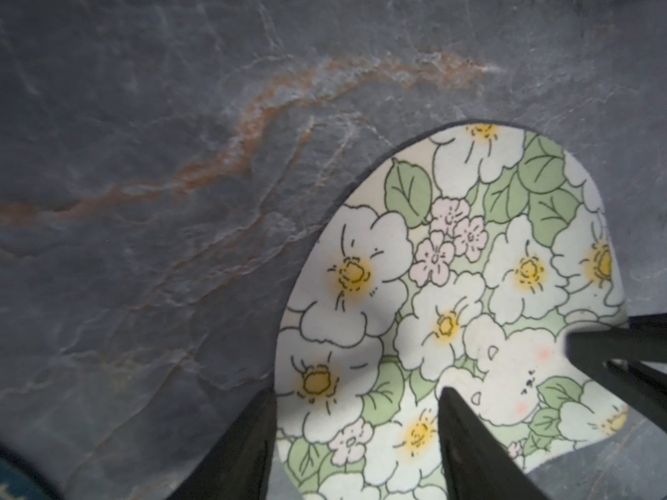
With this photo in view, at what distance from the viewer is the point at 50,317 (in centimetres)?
7.6

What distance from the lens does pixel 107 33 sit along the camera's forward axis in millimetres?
69

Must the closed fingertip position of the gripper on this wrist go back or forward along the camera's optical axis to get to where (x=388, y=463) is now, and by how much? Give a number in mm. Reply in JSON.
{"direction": "forward", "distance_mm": 23}

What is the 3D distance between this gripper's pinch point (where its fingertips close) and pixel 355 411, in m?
0.02

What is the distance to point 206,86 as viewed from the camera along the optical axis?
0.253 ft

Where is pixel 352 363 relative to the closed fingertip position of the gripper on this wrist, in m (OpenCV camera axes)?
(0.002, -0.010, 0.009)

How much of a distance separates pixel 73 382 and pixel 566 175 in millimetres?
196

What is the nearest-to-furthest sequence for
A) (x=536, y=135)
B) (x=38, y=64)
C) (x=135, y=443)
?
(x=38, y=64) → (x=135, y=443) → (x=536, y=135)

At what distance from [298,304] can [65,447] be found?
72mm

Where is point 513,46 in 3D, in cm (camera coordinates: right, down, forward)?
(7.1, -7.5, 10.5)

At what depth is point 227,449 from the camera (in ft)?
0.23

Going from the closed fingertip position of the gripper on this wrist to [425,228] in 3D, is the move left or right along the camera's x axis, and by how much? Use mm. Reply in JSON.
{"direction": "right", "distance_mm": 30}

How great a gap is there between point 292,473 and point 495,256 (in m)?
0.11

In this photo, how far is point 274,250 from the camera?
9.1 cm

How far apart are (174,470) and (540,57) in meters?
0.20

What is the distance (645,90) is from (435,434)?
0.634 feet

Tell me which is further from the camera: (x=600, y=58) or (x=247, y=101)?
(x=600, y=58)

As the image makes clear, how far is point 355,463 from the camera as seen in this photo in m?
0.11

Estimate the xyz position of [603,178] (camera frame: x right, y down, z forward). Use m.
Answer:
(0.138, -0.034, 0.135)

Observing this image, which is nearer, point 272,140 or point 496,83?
point 272,140

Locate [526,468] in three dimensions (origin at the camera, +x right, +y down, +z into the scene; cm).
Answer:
(10.8, 11.5, 15.2)

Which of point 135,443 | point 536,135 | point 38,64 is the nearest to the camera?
point 38,64

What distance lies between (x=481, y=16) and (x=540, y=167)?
0.06 metres

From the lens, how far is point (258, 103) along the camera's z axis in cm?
8.2

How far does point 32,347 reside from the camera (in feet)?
0.25

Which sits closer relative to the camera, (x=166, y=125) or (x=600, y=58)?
(x=166, y=125)

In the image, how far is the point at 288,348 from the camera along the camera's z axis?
9.6 centimetres
